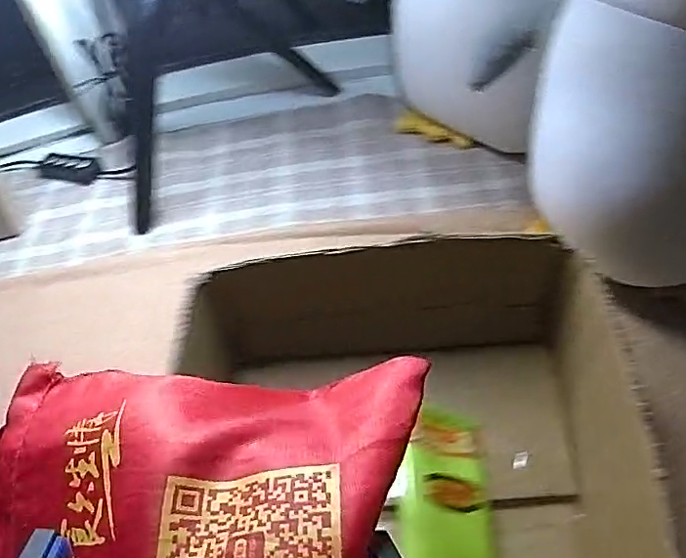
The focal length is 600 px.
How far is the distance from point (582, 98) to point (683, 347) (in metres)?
0.132

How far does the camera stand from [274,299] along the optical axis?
0.269 m

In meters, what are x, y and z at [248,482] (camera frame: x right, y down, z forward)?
(-0.018, 0.040, 0.112)

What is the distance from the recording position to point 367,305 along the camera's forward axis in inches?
10.70

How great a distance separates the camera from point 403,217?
36.1 centimetres

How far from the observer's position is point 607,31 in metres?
0.222

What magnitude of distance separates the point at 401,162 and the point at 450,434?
8.45 inches

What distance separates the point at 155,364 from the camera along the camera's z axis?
0.309 m

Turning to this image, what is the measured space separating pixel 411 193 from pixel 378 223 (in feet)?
0.116

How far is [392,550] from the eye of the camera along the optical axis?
10.6 cm

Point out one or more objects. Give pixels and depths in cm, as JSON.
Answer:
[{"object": "lime-green packet", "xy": [450, 520], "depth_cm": 20.8}, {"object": "open brown cardboard box", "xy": [614, 393], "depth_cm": 20.8}, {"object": "red drawstring fabric pouch", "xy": [204, 530], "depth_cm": 10.6}]

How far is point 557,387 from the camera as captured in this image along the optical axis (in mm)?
263

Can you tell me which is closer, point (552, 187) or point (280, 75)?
point (552, 187)

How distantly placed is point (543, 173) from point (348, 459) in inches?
8.65

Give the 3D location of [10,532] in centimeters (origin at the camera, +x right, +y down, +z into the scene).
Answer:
(-7.8, 5.9, 11.9)

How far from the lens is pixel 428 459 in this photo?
0.223 meters

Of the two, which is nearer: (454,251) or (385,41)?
(454,251)

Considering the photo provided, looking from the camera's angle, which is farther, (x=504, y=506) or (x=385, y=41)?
(x=385, y=41)
